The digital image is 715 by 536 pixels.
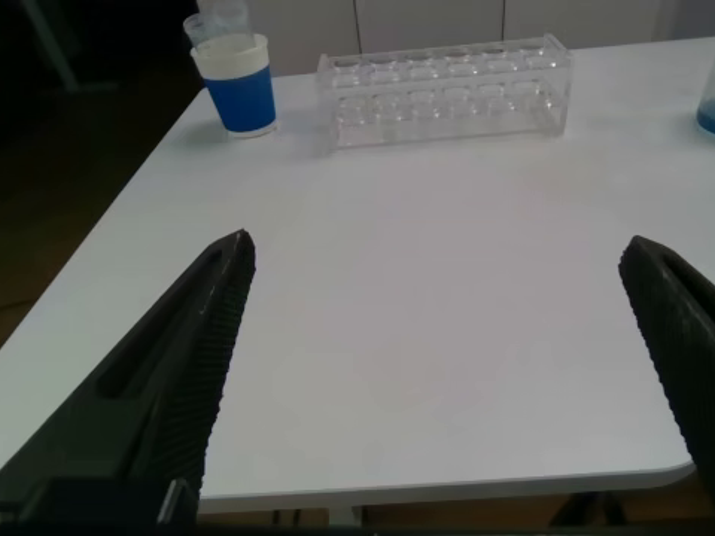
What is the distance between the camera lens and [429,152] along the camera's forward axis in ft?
1.528

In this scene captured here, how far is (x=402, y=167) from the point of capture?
45.0 centimetres

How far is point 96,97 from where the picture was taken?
2.996 metres

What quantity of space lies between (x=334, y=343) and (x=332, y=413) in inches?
1.94

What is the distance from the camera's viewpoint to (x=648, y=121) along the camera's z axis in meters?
0.461

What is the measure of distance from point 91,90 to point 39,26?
1.741 feet

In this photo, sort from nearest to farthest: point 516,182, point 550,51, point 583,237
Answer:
point 583,237 < point 516,182 < point 550,51

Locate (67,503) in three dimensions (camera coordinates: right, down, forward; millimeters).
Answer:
(-36, 30, 63)

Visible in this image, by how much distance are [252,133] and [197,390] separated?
485 millimetres

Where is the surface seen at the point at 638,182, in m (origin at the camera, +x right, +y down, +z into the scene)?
(0.236, -0.072, 0.386)

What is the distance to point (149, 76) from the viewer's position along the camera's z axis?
3175mm

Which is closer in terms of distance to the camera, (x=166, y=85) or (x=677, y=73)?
(x=677, y=73)

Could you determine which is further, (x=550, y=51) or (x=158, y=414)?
(x=550, y=51)

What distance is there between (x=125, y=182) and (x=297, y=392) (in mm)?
2174

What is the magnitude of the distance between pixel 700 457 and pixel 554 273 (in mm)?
249

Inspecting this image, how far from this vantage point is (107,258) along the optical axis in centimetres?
40.0

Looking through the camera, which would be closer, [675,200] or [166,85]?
[675,200]

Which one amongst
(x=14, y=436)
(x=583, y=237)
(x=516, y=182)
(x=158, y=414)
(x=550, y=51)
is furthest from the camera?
(x=550, y=51)

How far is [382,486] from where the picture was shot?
0.227m

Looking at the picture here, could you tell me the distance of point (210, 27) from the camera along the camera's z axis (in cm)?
46.3

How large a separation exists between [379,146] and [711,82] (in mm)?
315

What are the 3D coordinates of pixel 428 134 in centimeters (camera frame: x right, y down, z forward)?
(7.1, -13.3, 47.7)

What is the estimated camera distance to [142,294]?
0.361 m
